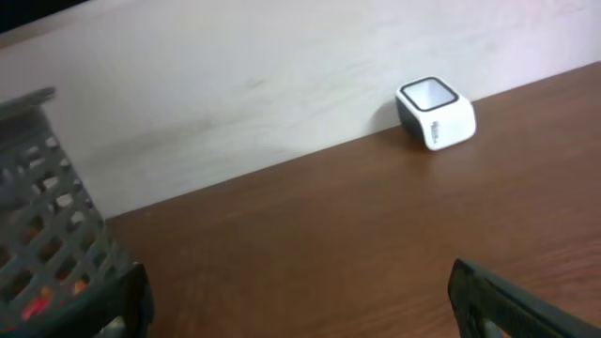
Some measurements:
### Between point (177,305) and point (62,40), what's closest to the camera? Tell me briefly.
Point (177,305).

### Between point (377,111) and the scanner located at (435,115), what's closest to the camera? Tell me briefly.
The scanner located at (435,115).

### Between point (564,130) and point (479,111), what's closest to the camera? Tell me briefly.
Point (564,130).

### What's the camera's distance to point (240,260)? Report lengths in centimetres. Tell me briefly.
Somewhere near 43.0 cm.

